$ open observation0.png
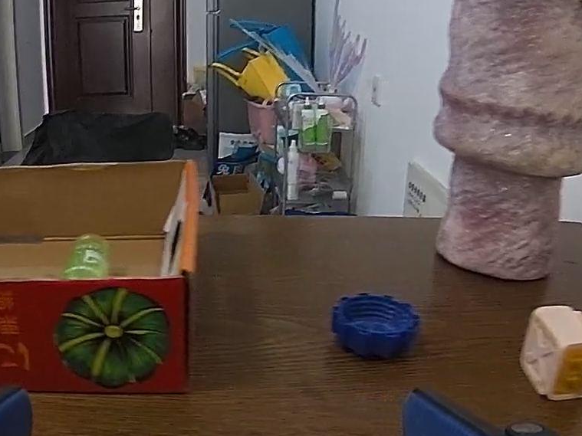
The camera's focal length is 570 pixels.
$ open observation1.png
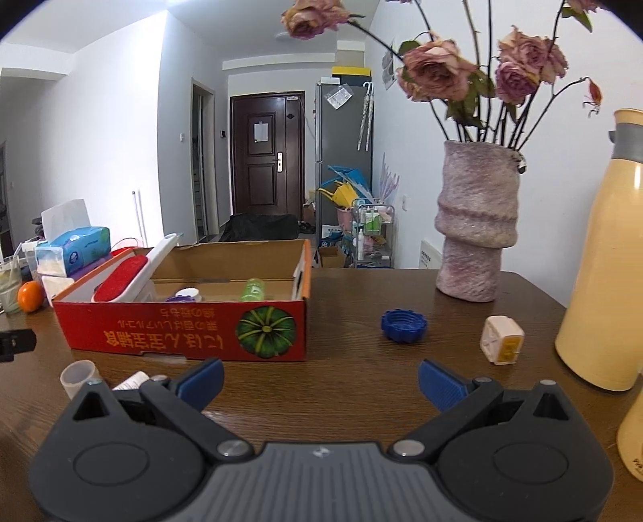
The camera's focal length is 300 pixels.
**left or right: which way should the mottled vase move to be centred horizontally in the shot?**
left

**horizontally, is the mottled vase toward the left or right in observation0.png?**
right

